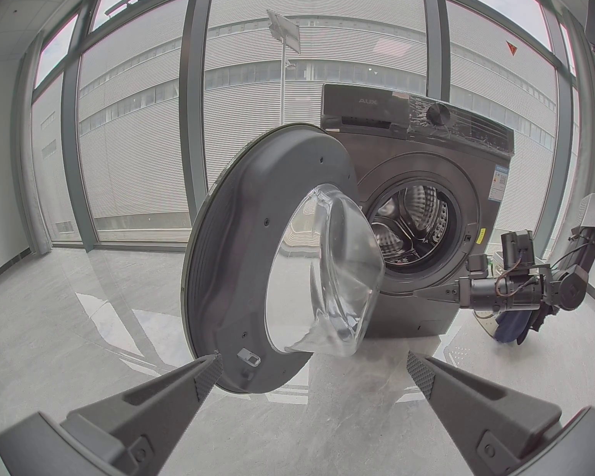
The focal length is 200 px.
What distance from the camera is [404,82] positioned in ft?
2.959

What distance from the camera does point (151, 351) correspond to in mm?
622

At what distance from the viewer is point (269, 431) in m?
0.405

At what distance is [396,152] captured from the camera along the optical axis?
45.1 centimetres

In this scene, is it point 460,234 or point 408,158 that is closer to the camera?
point 408,158

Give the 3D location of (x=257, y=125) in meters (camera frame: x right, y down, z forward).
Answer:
(-0.248, -0.684, 1.135)

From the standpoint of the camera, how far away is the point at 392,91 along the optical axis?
39.5 cm

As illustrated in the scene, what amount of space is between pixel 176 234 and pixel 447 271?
5.586ft

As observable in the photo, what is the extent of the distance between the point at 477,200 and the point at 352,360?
679 mm

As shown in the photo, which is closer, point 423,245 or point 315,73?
point 423,245

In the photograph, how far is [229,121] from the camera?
113.8 centimetres

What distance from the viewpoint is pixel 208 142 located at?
1.199 meters

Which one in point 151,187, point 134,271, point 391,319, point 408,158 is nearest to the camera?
point 408,158

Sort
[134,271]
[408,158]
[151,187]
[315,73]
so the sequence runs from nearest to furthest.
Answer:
1. [408,158]
2. [315,73]
3. [134,271]
4. [151,187]

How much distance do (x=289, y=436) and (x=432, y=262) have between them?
68.6cm

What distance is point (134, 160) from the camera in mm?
1235

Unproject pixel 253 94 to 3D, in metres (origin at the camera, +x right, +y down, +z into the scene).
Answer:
(-0.273, -0.870, 1.060)

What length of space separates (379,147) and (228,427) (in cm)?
86.1

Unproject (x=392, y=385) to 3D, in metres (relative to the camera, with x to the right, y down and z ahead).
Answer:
(0.312, 0.488, 0.513)

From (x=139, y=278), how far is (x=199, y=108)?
1147 mm

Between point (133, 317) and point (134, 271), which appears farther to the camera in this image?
point (134, 271)

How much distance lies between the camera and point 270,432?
40.1cm

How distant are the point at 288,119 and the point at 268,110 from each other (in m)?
0.133
